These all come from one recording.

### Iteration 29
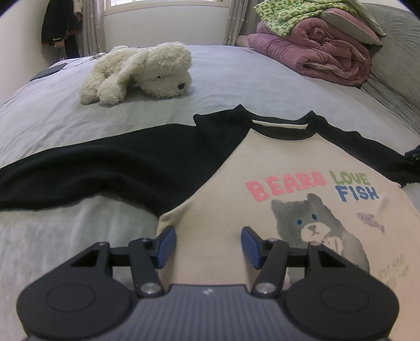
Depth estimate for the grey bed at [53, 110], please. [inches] 13.9 inches
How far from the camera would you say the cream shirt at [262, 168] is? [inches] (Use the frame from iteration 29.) 9.1 inches

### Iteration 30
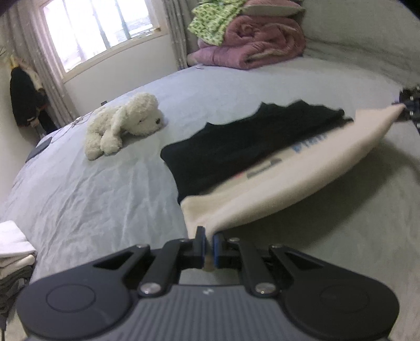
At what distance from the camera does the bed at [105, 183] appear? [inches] 15.6 inches
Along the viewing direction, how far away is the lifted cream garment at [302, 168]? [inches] 6.5 inches
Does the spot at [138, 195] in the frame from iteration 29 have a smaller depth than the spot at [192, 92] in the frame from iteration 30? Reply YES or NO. YES
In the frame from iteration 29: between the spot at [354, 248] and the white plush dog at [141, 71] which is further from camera the white plush dog at [141, 71]
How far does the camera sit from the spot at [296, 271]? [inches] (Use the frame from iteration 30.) 2.6 inches
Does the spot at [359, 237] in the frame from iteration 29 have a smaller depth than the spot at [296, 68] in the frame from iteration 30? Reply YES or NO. YES
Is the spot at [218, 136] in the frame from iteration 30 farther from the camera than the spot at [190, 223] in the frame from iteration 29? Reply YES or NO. YES
